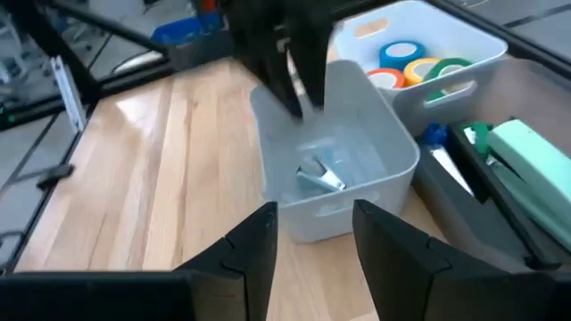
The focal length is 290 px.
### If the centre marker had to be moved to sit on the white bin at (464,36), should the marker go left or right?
right

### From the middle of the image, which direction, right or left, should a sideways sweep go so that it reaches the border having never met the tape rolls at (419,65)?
left

